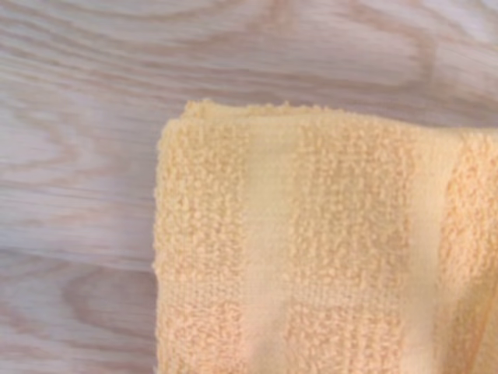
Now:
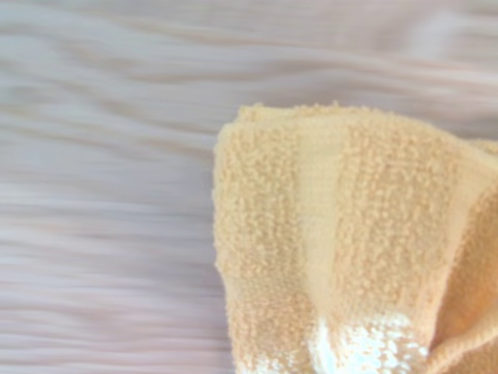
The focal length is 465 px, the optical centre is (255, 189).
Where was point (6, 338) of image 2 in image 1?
out of view
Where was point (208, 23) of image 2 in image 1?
out of view
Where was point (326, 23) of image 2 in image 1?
out of view
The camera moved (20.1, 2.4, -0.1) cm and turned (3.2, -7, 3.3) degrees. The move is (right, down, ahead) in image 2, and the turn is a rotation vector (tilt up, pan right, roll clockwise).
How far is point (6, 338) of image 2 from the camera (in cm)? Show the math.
Match in image 1: out of view, so can't triangulate
Estimated depth: about 15.9 cm
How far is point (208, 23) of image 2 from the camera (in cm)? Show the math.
Match in image 1: out of view, so can't triangulate
Estimated depth: about 16.9 cm
